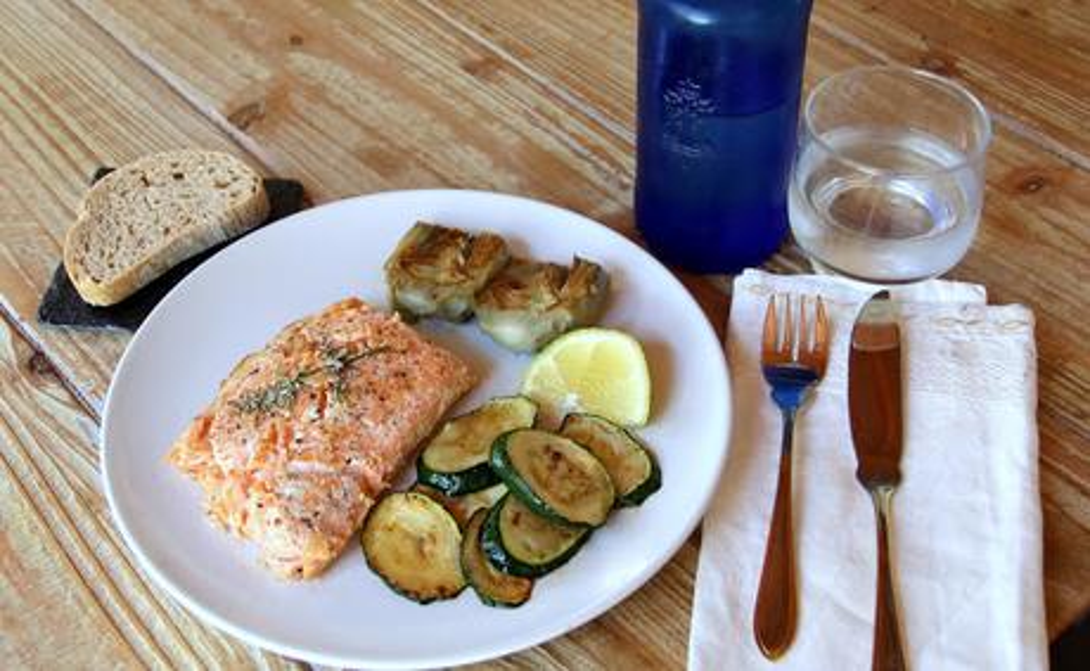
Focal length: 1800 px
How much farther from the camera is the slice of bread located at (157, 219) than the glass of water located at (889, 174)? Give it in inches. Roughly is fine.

about 5 inches

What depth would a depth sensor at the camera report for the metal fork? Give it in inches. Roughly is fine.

about 31 inches

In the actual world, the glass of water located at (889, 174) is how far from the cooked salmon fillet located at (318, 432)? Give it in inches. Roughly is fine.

about 10 inches

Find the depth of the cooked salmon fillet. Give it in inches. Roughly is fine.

about 29 inches

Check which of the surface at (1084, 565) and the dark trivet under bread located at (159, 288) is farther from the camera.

the dark trivet under bread located at (159, 288)

